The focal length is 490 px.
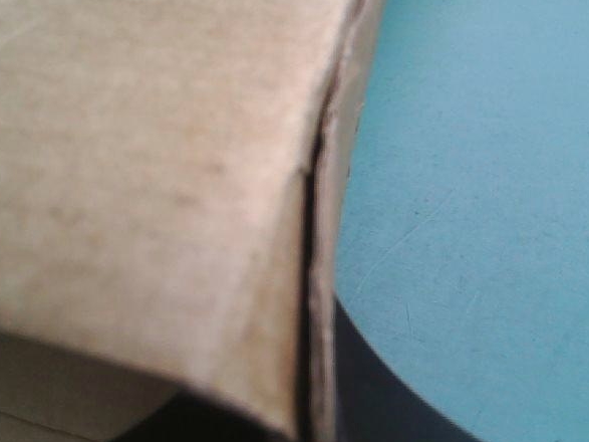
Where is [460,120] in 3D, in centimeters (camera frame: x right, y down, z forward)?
(9.5, -5.8, 28.3)

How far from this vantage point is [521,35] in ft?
1.028

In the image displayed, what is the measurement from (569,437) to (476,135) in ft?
0.500

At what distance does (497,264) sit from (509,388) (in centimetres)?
5.6

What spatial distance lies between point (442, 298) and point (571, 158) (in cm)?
11.5

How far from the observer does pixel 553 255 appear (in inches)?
9.75

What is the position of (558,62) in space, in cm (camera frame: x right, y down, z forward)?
(16.2, -9.7, 30.4)

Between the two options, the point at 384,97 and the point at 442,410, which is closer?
the point at 442,410

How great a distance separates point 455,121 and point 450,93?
20 millimetres

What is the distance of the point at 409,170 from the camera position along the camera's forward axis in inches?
10.51

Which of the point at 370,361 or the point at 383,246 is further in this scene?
the point at 383,246

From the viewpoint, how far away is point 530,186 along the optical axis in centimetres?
26.5

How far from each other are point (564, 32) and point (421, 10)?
9.1 cm

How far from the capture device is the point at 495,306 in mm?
236

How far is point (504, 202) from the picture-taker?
260 millimetres

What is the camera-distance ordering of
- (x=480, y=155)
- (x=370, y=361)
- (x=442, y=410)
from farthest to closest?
(x=480, y=155) > (x=442, y=410) > (x=370, y=361)

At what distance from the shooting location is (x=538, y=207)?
0.851 feet

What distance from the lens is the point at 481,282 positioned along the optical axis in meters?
0.241

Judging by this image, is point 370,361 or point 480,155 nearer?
point 370,361

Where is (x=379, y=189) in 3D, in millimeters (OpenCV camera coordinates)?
(45, -17, 262)

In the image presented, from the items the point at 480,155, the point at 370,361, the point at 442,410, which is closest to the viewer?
the point at 370,361

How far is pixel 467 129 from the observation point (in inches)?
11.03

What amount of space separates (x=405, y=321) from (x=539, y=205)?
0.097 meters
